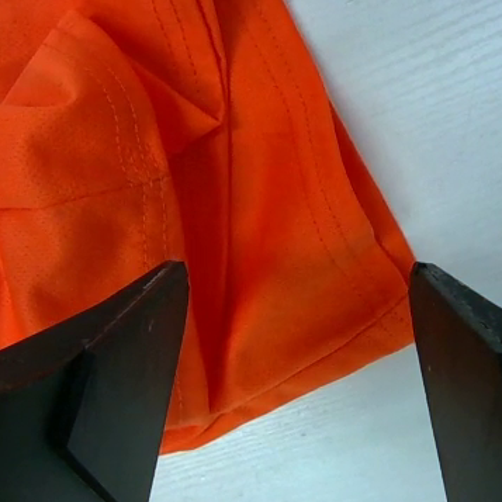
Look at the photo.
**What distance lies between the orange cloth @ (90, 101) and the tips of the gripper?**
Approximately 7.8 centimeters.

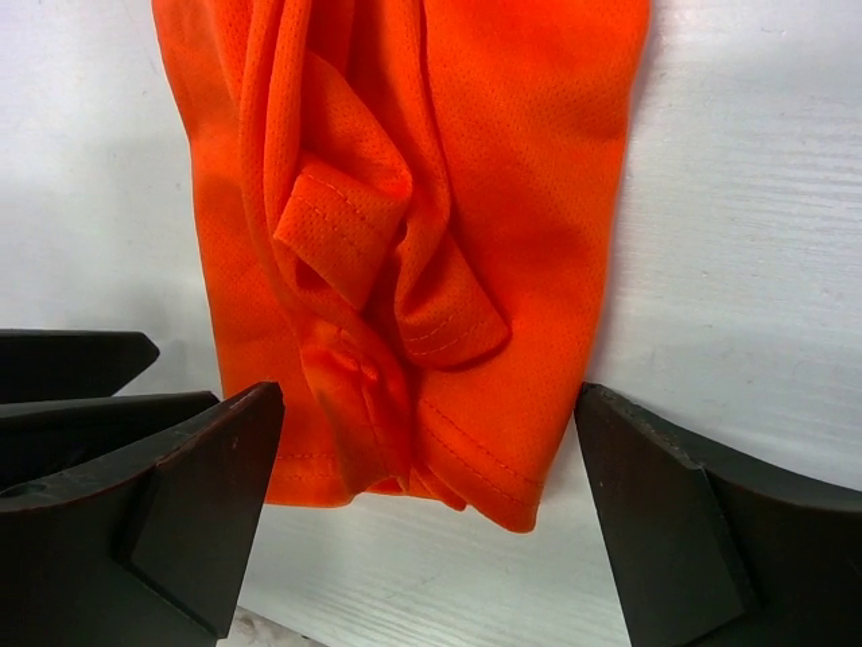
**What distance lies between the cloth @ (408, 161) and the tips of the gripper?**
Approximately 6.4 centimeters.

